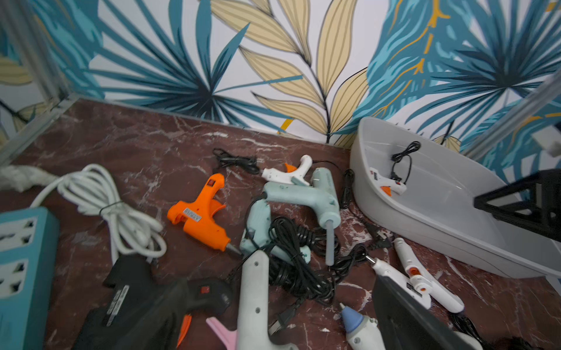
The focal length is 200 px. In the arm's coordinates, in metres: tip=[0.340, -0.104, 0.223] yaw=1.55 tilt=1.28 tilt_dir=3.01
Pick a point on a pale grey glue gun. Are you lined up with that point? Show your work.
Pale grey glue gun: at (253, 297)
Spot straight below the gripper: (226, 341)
Gap right in the picture ~ 0.023 m
Gap up in the picture ~ 0.039 m
Picture right, in the arm's axes = (cos(yaw), sin(yaw)) = (cos(1.55), sin(1.55)) = (0.021, 1.000)
Picture up, in the arm's axes = (-sin(yaw), cos(yaw)) = (-1.000, 0.021)
Move = gap right * picture right + gap up * picture up = 0.023 * (0.021, 1.000) + 0.039 * (-1.000, 0.021) = (-0.039, 0.024) m
Target = tip + move = (0.340, -0.104) + (-0.039, 0.024) = (0.301, -0.080) m
Length of the move = sqrt((-0.039)**2 + 0.024**2) = 0.046 m
Lined up (within 0.02 m)? 0.046 >= 0.02, so no
